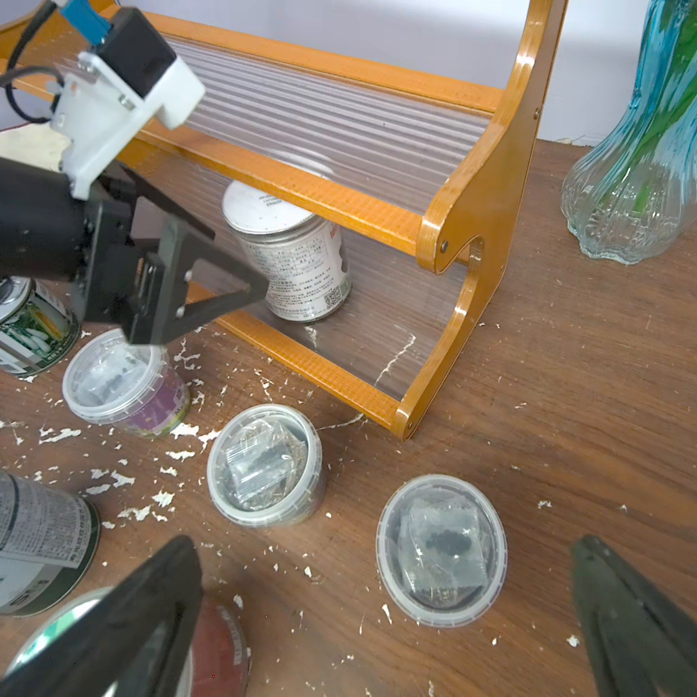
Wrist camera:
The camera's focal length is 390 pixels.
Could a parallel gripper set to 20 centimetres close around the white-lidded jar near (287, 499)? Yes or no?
Yes
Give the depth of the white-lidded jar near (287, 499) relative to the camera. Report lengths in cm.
Close to 22.4 centimetres.
